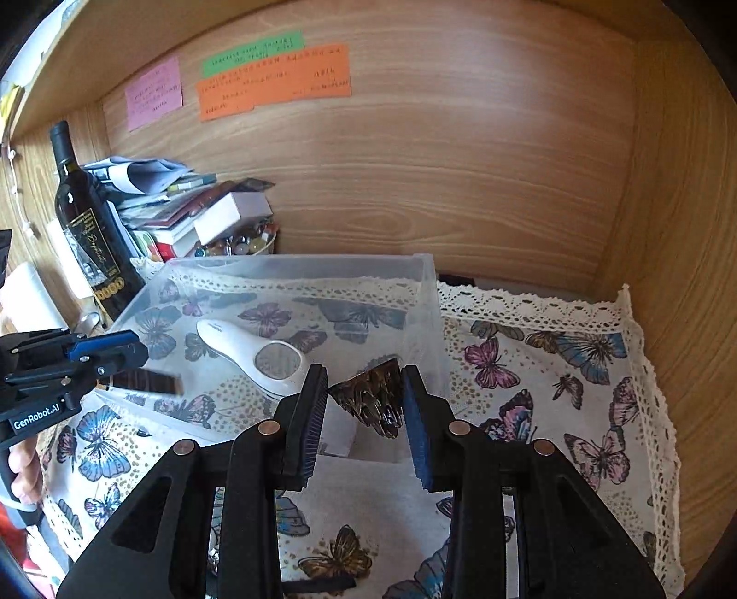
less depth (the point at [240, 408] vs the point at [243, 133]) ... point at [240, 408]
depth to the point at [424, 179] (centimeters) ... 28
proximity winner the point at [283, 323] vs the point at [371, 540] ... point at [371, 540]
the point at [177, 346] depth from viewpoint (centimeters) ... 25
camera depth of the point at [309, 317] (centimeters) ... 27
true distance the point at [424, 179] to the point at [240, 408] (centimeters) ... 28
3D dist the point at [177, 346] to the point at [309, 317] (centimeters) ... 15
line length the point at [371, 540] to the point at [283, 323] (centimeters) ... 21
